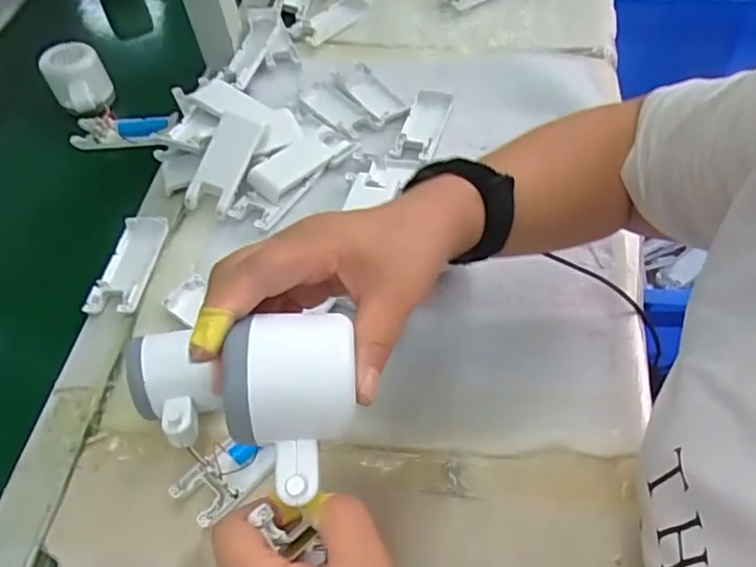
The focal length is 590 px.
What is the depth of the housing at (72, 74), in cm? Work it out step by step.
Edge pixels: (58, 43), (95, 113)
True size ≈ 8.3 cm
Size in pixels = sqrt((95 - 58)^2 + (113 - 43)^2) = 79 px
Depth = focal length * true size / size in pixels = 590 * 8.3 / 79 = 62.0 cm
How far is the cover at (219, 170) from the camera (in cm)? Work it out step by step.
Edge pixels: (236, 114), (191, 210)
True size ≈ 9.8 cm
Size in pixels = sqrt((236 - 191)^2 + (210 - 114)^2) = 106 px
Depth = focal length * true size / size in pixels = 590 * 9.8 / 106 = 54.5 cm
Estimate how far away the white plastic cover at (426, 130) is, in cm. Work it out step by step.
Edge pixels: (439, 91), (411, 157)
True size ≈ 7.3 cm
Size in pixels = sqrt((439 - 411)^2 + (157 - 91)^2) = 72 px
Depth = focal length * true size / size in pixels = 590 * 7.3 / 72 = 59.8 cm
